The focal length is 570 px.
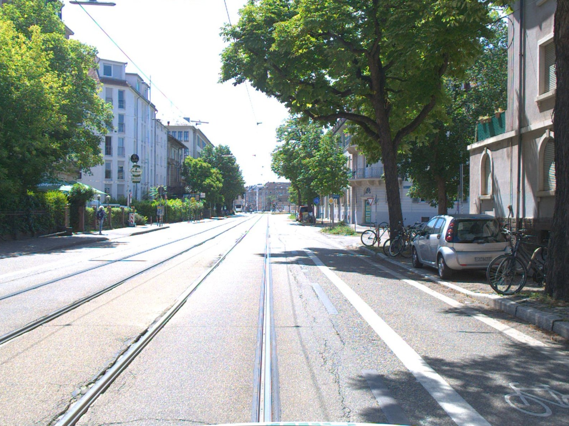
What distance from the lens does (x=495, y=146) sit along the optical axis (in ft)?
74.4

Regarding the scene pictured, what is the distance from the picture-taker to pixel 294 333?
273 inches

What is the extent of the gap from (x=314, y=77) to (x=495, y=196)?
27.9 feet

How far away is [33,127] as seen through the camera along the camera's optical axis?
76.8 feet

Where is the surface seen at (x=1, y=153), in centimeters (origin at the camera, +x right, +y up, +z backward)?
(-1086, 218, -2197)

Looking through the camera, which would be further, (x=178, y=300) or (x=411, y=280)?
(x=411, y=280)

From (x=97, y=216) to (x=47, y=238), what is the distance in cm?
905

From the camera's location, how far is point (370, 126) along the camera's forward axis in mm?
22259

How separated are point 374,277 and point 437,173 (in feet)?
86.0

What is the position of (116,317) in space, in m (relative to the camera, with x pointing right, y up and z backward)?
(-2.25, -1.35, -7.71)

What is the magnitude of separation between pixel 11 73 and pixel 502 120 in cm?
1898

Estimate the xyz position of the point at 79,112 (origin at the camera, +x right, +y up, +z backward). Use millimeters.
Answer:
(-9690, 4555, -27038)

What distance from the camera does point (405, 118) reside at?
86.1ft

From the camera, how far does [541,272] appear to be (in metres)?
10.2

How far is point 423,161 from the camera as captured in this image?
36.7m

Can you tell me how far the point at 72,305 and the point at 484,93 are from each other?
2824 cm

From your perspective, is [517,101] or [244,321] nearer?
[244,321]

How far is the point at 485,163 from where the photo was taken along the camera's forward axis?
23.6 metres

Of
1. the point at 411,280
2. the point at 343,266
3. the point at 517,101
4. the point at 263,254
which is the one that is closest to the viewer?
the point at 411,280

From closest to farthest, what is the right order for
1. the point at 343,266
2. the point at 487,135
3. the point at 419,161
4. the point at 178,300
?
1. the point at 178,300
2. the point at 343,266
3. the point at 487,135
4. the point at 419,161

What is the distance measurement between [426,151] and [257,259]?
2190 cm

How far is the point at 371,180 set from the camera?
2233 inches

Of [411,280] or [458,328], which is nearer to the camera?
[458,328]
